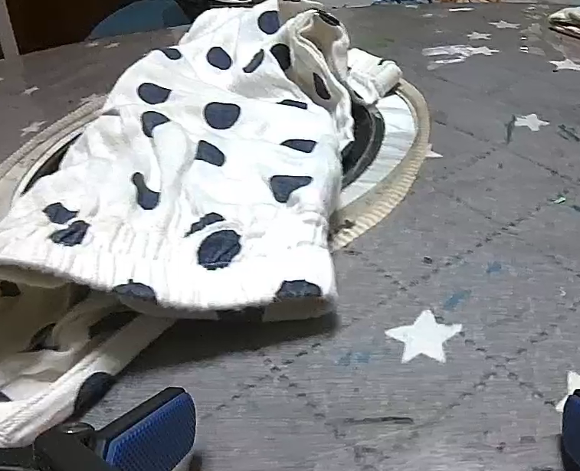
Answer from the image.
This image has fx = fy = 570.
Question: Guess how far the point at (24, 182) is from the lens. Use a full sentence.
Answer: The estimated depth of the point at (24, 182) from the camera is 36.5 cm.

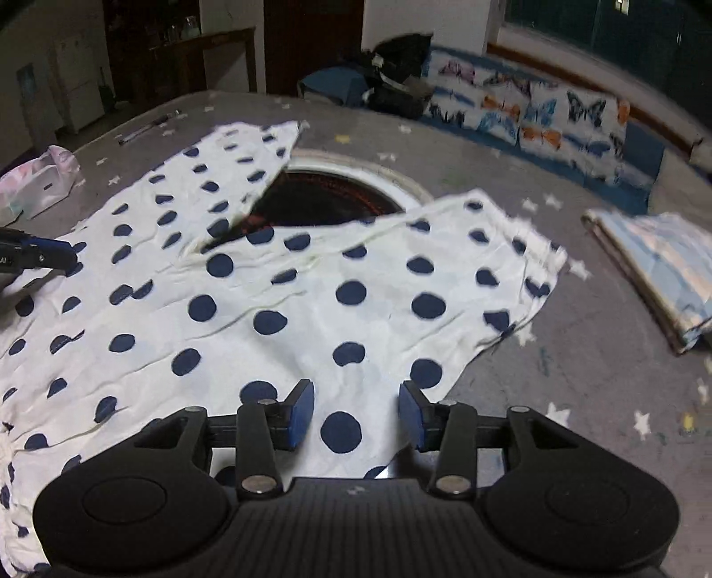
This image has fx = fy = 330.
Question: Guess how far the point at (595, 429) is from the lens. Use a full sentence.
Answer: The estimated depth of the point at (595, 429) from the camera is 16.4 cm.

